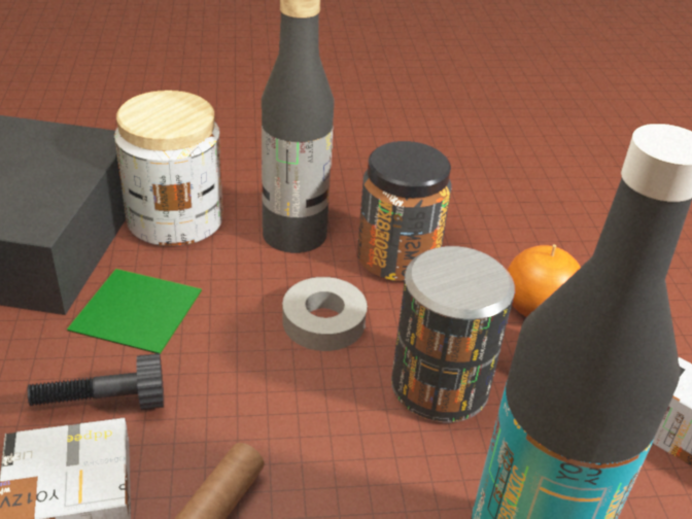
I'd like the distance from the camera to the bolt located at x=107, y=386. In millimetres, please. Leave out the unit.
567

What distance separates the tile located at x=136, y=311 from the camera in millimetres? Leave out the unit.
660

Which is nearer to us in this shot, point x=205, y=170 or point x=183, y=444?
point x=183, y=444

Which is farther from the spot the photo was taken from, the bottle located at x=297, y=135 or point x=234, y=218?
point x=234, y=218

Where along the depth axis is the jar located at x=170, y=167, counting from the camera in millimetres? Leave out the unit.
673

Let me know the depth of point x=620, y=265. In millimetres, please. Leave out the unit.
341

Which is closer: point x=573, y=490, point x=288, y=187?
point x=573, y=490

